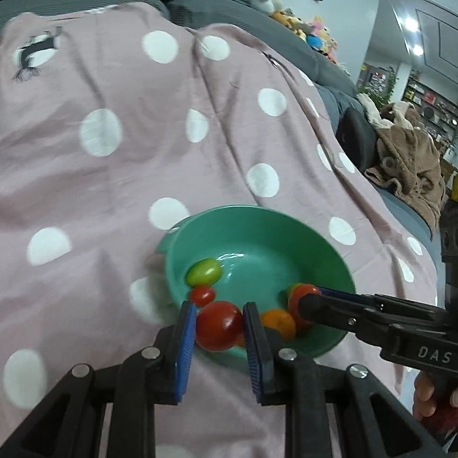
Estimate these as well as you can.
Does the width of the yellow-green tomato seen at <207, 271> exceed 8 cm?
No.
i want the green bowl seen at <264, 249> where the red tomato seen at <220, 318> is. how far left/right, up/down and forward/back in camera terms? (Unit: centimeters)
left by 6.3 / down by 3.6 / back by 21.9
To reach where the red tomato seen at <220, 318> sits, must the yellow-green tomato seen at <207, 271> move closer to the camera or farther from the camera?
closer
